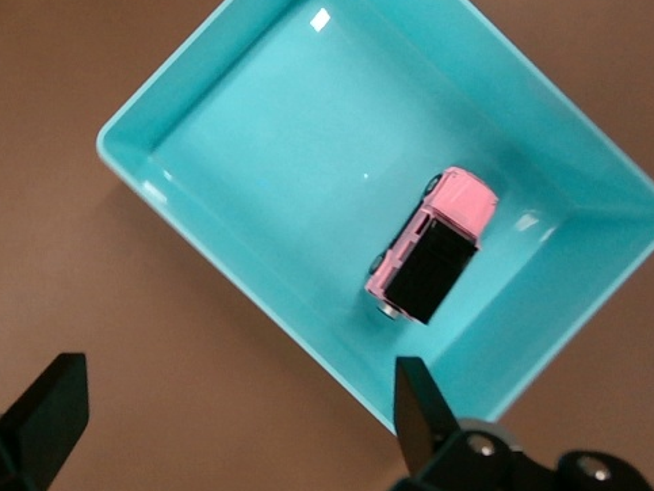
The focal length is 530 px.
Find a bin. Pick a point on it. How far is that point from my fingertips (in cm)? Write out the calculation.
Where the fingertips would meet: at (246, 368), depth ≈ 16.4 cm
Bin: at (211, 37), depth ≈ 35.9 cm
Forward = object depth − fingertip depth = 35.9 − 16.4 = 19.5 cm
Right of the fingertips ≈ -3.6 cm
Down from the fingertips ≈ -15.6 cm
Total distance = √(forward² + right² + down²) = √(19.5² + (-3.6)² + (-15.6)²) = 25.2 cm
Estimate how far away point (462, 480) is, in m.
0.094
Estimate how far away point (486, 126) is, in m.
0.440
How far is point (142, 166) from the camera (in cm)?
39.7
